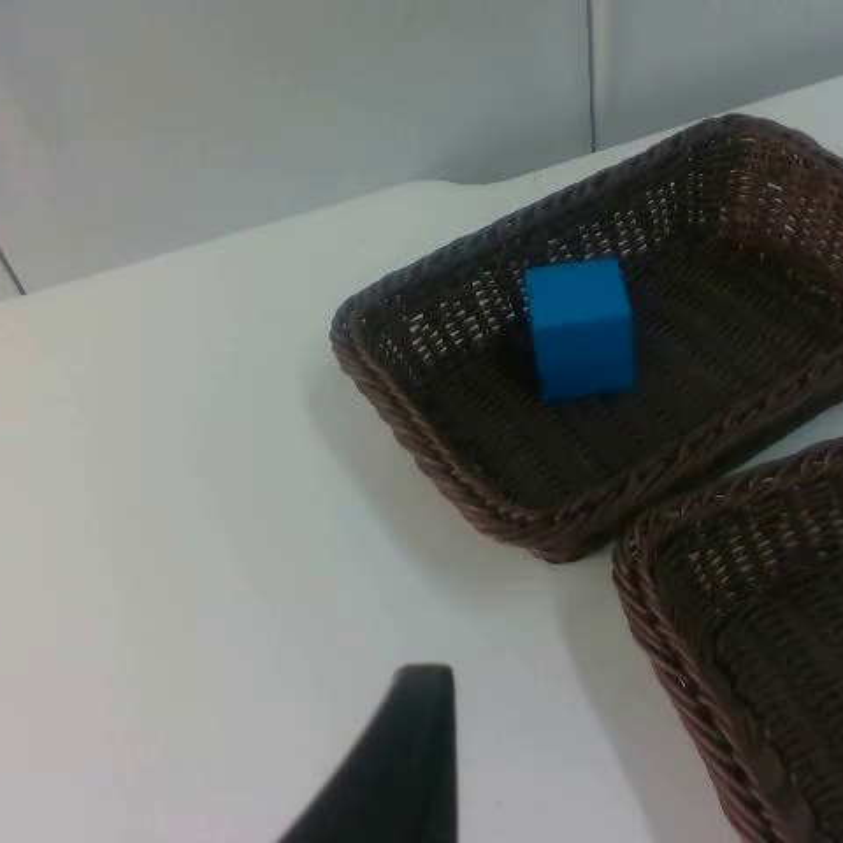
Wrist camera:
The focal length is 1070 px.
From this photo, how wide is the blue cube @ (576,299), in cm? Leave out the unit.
4.8
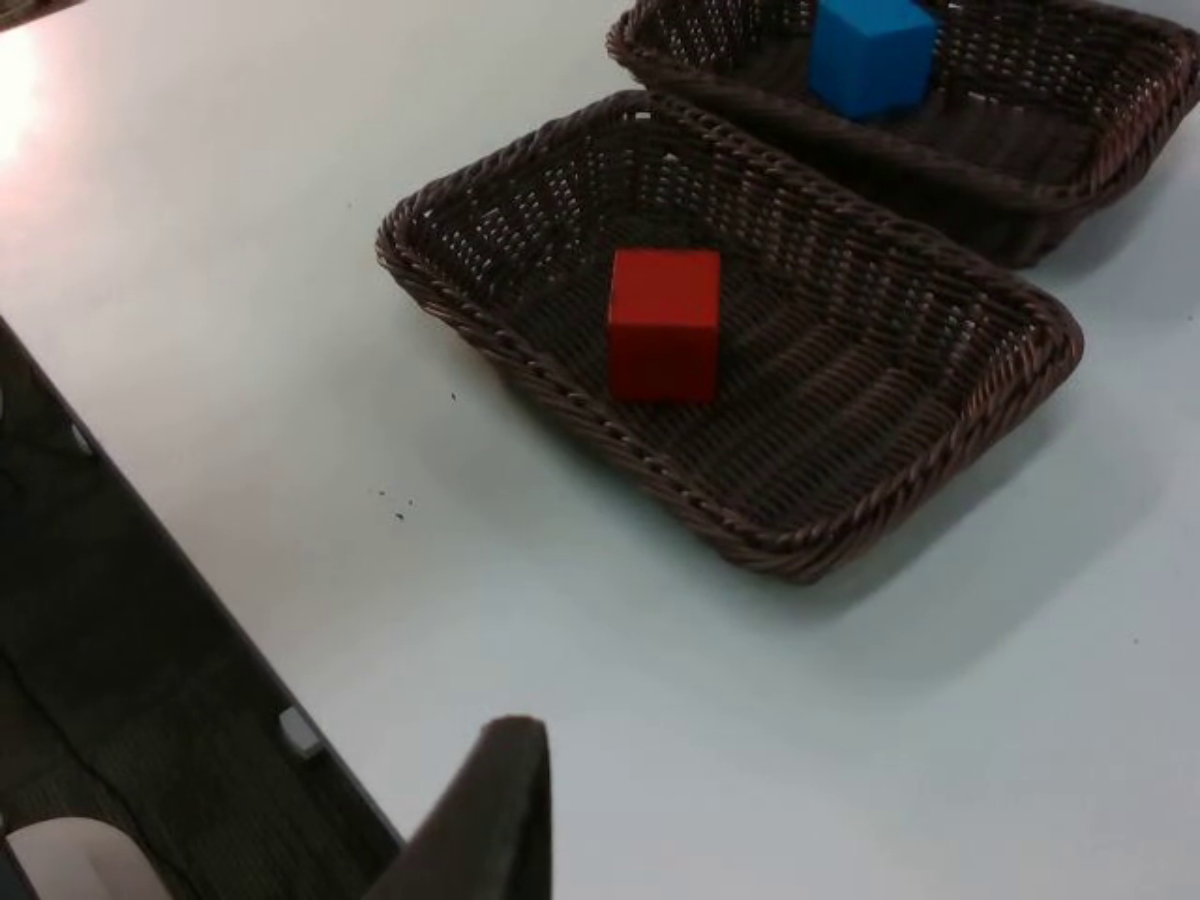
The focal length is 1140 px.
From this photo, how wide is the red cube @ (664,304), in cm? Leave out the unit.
4.7
